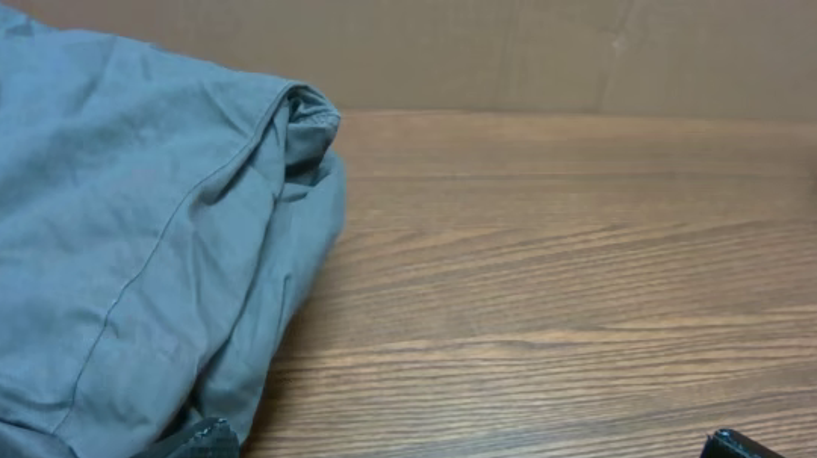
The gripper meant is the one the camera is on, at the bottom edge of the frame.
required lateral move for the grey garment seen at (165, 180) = left
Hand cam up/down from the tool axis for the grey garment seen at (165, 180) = up
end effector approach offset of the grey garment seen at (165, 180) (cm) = 12.9
